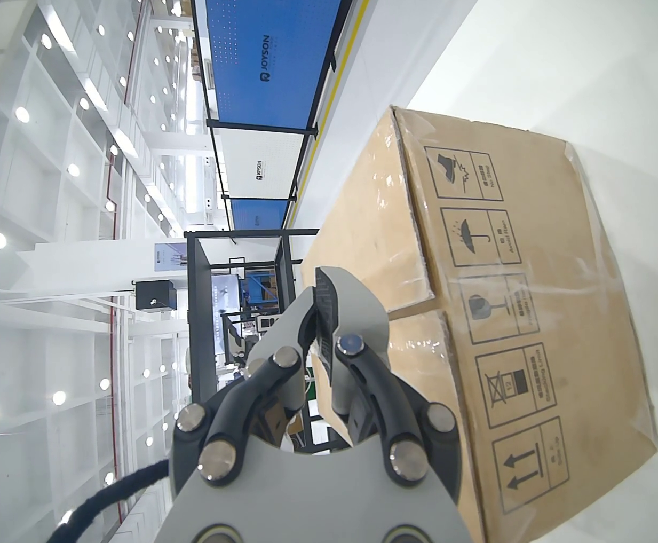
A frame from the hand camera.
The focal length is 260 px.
Relative to the camera, pixel 323,100 sits at a depth of 2.68 metres.
The image puts the box located at 498,311 at a depth of 0.14 metres.
In this photo, of pixel 580,81 and pixel 330,44, the one closer to the camera is pixel 580,81.
From where the picture was taken, pixel 406,12 is about 1.33 metres away.
From the camera's viewpoint, the closer of pixel 446,140 and pixel 333,110 is pixel 446,140.
